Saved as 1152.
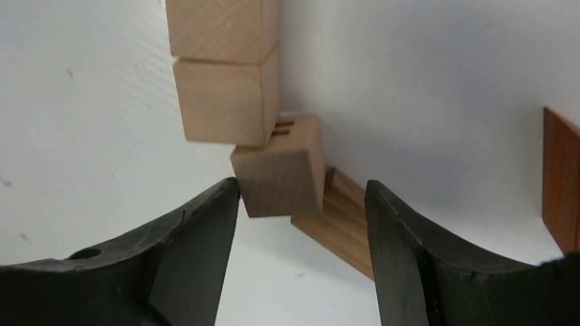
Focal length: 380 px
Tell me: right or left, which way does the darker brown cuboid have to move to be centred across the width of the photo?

Left

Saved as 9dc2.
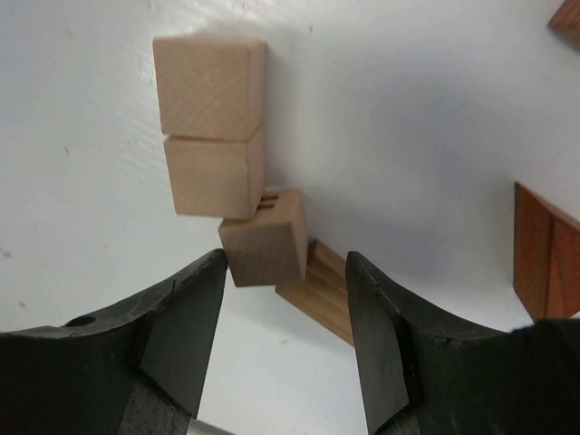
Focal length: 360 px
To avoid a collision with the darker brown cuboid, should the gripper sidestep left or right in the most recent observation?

Left

